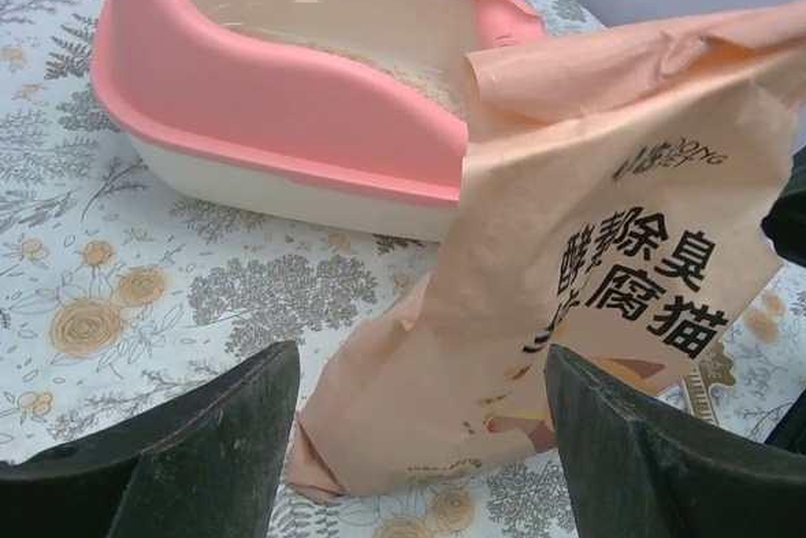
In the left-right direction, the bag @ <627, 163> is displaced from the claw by 6cm to the right.
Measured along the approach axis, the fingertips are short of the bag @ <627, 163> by 6cm.
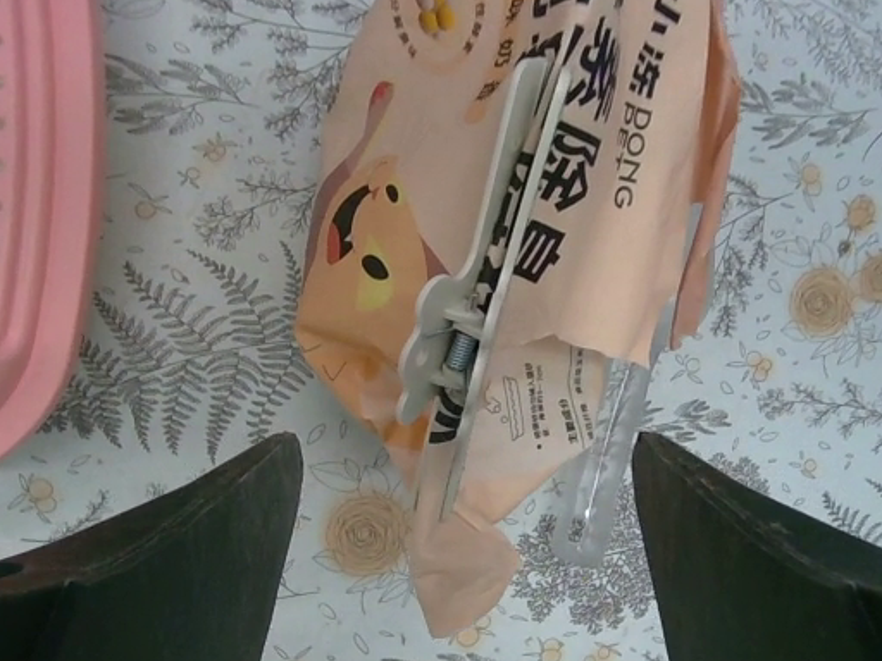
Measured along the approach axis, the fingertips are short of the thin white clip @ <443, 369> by 4cm.
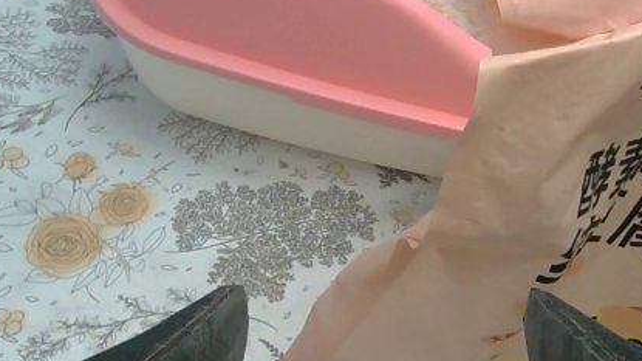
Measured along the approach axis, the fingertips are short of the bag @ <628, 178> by 8cm.
